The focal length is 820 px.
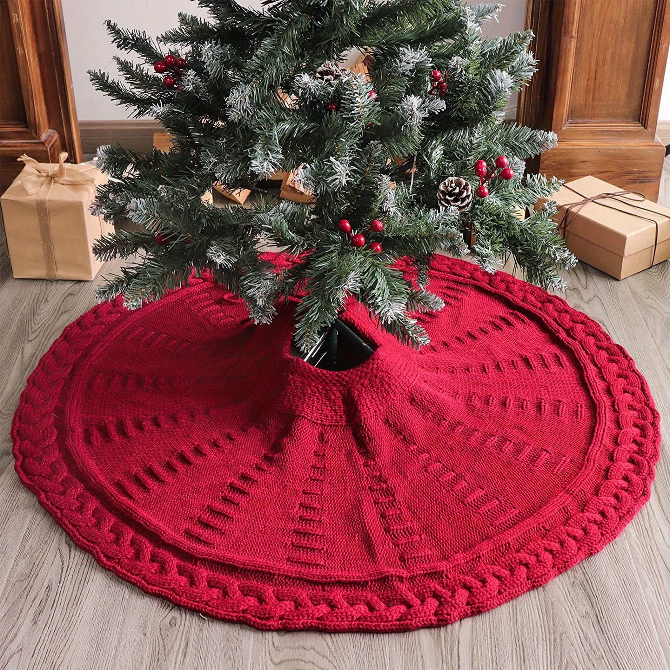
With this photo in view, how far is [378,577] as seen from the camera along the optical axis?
4.11 ft

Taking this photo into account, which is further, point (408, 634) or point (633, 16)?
point (633, 16)

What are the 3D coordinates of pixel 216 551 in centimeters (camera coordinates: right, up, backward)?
(-19, -34, -129)

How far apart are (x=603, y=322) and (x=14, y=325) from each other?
135cm

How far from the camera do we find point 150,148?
8.82 ft

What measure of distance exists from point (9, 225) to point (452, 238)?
117 cm

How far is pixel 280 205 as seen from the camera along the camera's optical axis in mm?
1362

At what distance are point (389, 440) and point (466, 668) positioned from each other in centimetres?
44

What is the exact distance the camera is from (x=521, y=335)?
178 cm

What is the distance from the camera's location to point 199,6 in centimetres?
138

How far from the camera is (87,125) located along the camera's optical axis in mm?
2656

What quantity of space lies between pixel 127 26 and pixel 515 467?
184cm

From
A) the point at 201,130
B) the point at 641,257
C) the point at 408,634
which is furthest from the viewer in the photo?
the point at 641,257

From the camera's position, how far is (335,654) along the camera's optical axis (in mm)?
1167

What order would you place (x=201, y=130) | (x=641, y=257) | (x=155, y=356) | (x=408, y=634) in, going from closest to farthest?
(x=408, y=634)
(x=201, y=130)
(x=155, y=356)
(x=641, y=257)

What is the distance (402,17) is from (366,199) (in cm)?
30

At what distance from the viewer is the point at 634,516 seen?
4.48ft

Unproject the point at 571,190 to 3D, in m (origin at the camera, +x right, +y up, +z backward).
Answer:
(0.62, 0.38, -2.15)

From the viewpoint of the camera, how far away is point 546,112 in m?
2.25

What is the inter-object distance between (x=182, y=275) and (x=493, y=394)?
638 millimetres

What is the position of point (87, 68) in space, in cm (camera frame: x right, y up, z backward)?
(-76, 82, -252)

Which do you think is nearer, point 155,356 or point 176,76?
point 176,76
